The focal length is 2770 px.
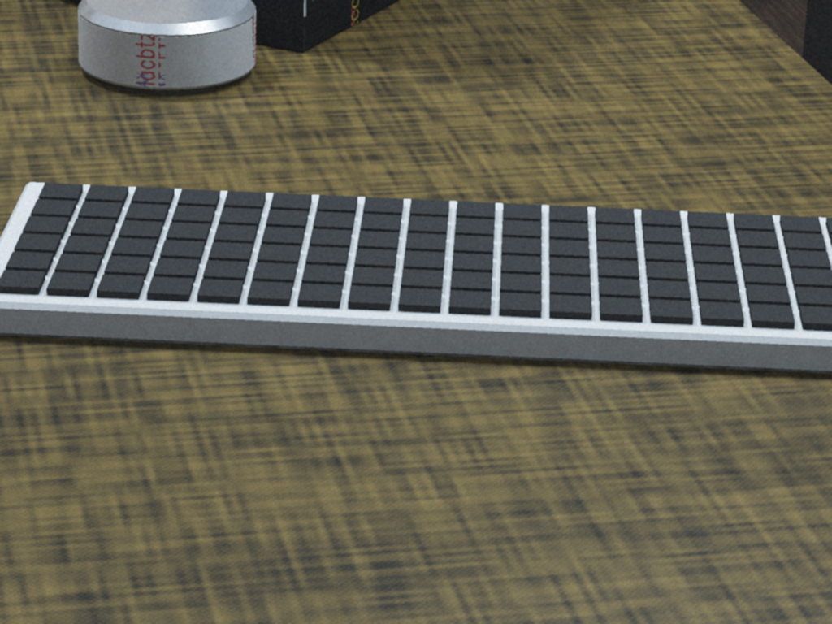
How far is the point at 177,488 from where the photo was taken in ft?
3.065

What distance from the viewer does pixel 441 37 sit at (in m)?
1.402

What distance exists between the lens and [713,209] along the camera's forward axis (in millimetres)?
1192

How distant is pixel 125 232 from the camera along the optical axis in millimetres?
1100

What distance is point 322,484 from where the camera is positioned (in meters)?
0.940

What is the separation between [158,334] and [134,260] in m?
0.045

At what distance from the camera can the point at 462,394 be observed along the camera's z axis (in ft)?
3.316

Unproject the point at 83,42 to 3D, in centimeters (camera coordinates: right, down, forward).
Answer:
(-15.8, -12.8, 131.8)

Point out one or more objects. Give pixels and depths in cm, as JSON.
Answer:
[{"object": "keyboard", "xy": [418, 277], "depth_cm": 106.7}]

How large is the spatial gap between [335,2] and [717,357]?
0.424 meters

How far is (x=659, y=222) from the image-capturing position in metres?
1.129

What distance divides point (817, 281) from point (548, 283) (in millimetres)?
105

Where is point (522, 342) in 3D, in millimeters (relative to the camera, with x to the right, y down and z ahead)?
(40, 11, 1036)

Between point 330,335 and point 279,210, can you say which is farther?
point 279,210

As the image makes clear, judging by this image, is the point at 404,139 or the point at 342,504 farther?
the point at 404,139

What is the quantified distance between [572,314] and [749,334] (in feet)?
0.218

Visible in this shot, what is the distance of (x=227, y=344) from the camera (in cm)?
104.2
